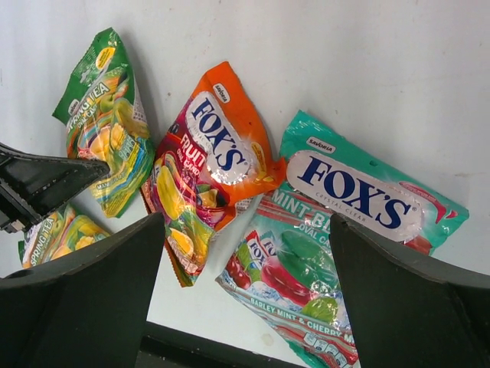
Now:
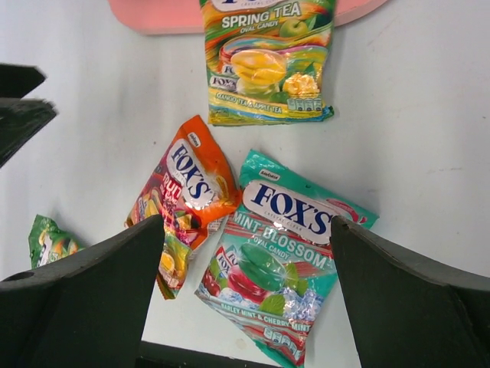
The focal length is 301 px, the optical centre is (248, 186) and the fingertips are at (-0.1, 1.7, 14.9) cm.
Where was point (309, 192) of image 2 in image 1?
[376, 172]
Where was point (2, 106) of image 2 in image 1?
out of view
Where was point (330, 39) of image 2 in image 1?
out of view
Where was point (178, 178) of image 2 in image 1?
[201, 142]
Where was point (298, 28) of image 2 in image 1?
out of view
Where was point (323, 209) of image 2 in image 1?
[397, 196]
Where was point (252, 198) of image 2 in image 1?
[299, 175]
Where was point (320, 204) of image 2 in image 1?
[393, 189]
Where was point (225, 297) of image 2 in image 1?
[257, 292]
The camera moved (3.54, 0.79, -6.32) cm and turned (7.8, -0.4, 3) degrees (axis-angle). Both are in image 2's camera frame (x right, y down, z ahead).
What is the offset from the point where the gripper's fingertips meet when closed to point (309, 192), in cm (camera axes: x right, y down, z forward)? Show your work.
Same point in image 1: (376, 172)
Lens distortion: small
With the camera's turn undone = (376, 172) rotated by (-7.8, 0.4, -3) degrees = (379, 206)
Disparity in x = 379 - 309 = 70 px
Pixels from centre = 379 - 248 = 131 px
Depth = (focal length * move right - pixels from centre * move ahead) / disparity = (301 * 3.54 - 131 * (-6.32)) / 70 = (1065.54 - (-827.92)) / 70 = 1893.46 / 70 = 27.0 cm
Right of the camera = (x - centre x) * depth / focal length = (309 - 248) * 27.0 / 301 = 5.5 cm
Down from the camera = (y - centre y) * depth / focal length = (192 - 186) * 27.0 / 301 = 0.5 cm
Offset = (right, down, depth) - fingertips = (5.5, 0.5, 27.0) - (-0.1, 1.7, 14.9) = (5.6, -1.2, 12.1) cm
Between the fingers? no
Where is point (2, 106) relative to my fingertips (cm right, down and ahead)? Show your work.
Same point in image 1: out of view, so can't triangulate
Depth by eye ≈ 18.4 cm
Right of the camera ≈ -15.3 cm
Down from the camera ≈ -5.0 cm
Offset = (right, down, depth) - fingertips = (-15.3, -5.0, 18.4) - (-0.1, 1.7, 14.9) = (-15.2, -6.7, 3.5) cm
Between the fingers? no
